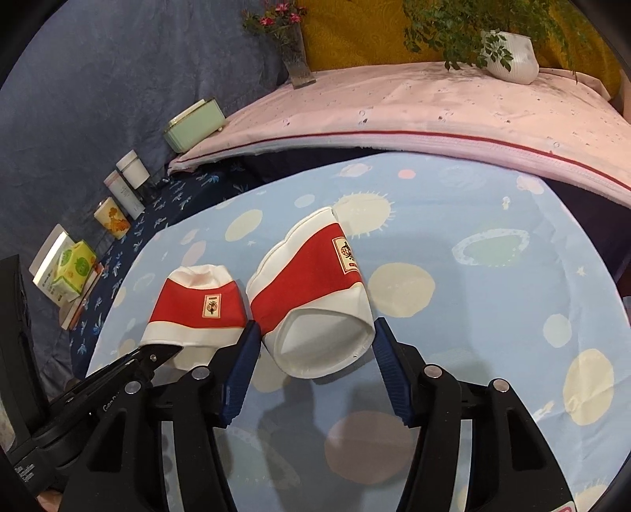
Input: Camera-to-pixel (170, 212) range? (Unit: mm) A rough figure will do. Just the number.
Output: 524
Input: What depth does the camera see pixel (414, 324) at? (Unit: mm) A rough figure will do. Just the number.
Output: 140
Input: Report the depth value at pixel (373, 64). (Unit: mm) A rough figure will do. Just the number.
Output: 711
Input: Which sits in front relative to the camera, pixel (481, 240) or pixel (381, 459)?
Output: pixel (381, 459)
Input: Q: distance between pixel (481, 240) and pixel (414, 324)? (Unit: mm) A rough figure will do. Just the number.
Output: 88
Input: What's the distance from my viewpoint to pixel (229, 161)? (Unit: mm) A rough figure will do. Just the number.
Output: 582
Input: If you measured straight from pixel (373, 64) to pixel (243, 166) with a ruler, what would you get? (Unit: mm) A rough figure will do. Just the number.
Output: 687
